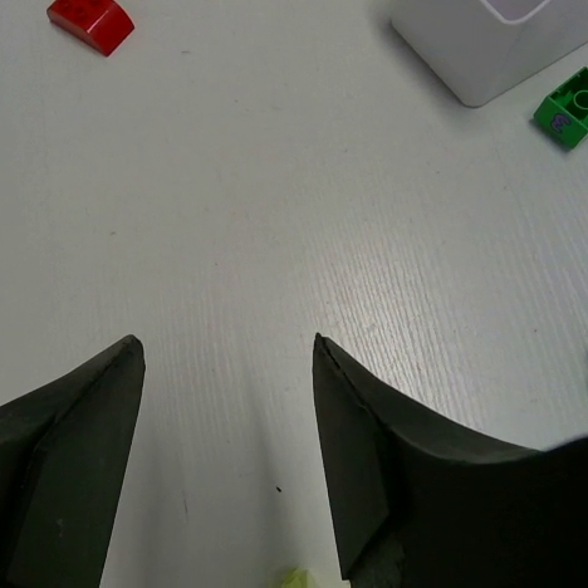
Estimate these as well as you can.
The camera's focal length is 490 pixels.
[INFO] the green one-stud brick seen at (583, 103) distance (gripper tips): 11.2 inches
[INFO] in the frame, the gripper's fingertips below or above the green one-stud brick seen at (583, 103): below
